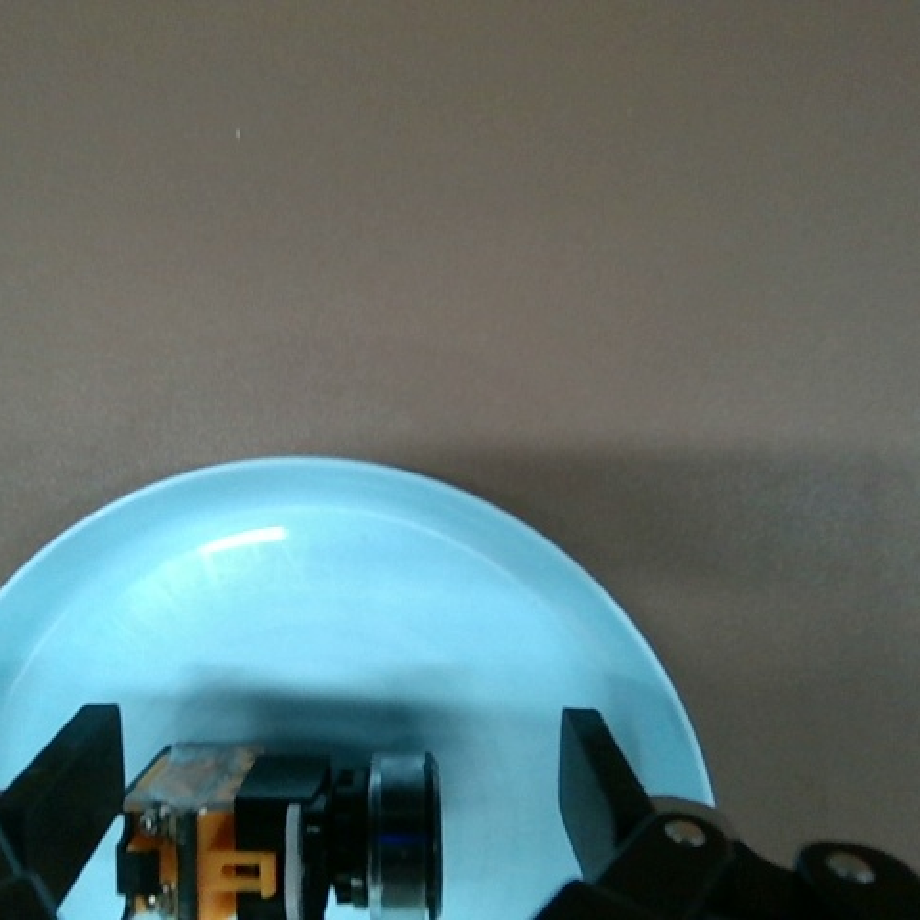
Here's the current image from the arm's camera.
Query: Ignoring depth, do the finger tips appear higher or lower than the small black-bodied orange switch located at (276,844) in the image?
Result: higher
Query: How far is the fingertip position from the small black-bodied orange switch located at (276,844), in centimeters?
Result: 2.4
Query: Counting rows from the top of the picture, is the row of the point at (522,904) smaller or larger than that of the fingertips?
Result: larger
